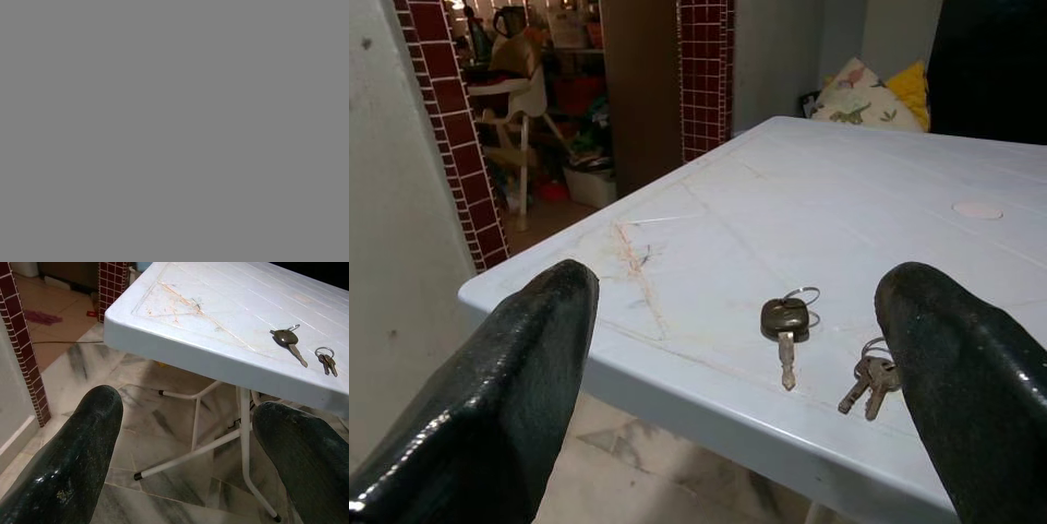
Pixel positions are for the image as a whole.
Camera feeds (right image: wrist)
proximity winner the surface at (x=829, y=137) vs the surface at (x=748, y=426) = The surface at (x=748, y=426).
farther item, the black-headed key at pixel (x=784, y=325) vs the surface at (x=748, y=483) = The surface at (x=748, y=483).
the surface at (x=806, y=316) camera distance = 0.31 meters.
